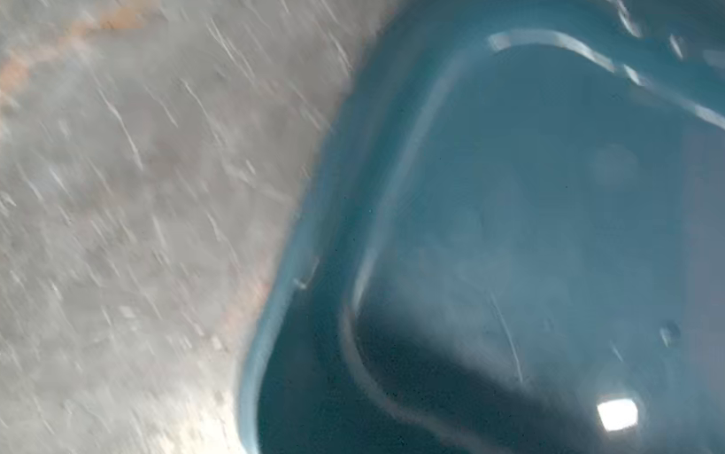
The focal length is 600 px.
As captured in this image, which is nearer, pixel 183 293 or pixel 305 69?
pixel 305 69

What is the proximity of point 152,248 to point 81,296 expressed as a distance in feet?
0.096

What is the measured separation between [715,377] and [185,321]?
0.190 meters

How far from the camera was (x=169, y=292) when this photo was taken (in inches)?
8.14

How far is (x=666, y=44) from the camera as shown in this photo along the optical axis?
17.9 cm

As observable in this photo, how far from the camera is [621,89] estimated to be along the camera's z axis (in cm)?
18.7

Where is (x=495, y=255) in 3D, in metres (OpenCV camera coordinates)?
(0.047, 0.009, 0.202)

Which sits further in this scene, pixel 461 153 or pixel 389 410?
pixel 389 410

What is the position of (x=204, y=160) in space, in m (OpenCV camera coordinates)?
(-0.049, -0.020, 0.193)

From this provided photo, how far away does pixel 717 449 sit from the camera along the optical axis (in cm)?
20.7

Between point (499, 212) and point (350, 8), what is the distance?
0.254 ft

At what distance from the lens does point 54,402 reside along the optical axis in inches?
8.58

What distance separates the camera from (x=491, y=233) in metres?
0.200

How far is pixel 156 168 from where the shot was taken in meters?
0.194

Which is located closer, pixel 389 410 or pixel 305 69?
pixel 305 69

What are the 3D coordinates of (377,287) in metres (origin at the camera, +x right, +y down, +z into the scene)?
(0.006, 0.019, 0.206)

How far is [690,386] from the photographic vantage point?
0.207 m

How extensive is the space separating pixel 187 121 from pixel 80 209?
0.044 meters

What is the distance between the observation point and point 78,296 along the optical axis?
0.680 feet
